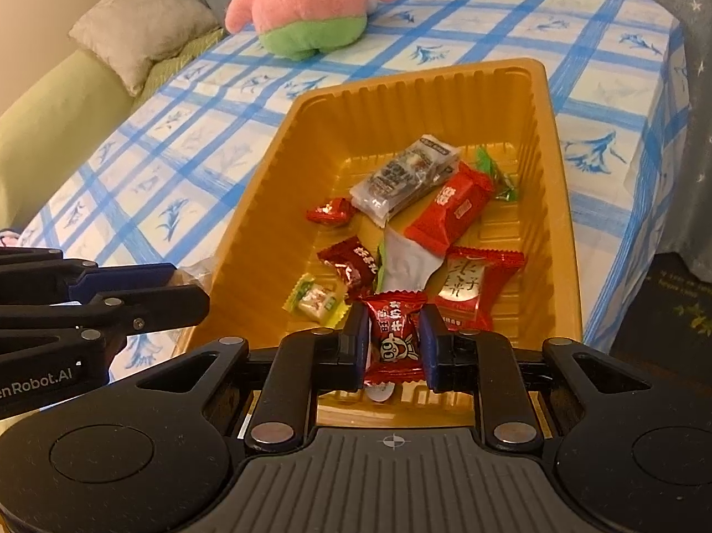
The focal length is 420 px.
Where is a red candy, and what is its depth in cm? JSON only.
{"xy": [463, 197], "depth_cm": 27.3}
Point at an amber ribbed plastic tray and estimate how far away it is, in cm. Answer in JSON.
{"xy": [337, 135], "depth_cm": 36.9}
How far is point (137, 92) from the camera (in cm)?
114.2
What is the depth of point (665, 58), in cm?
36.9
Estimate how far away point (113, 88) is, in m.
1.187
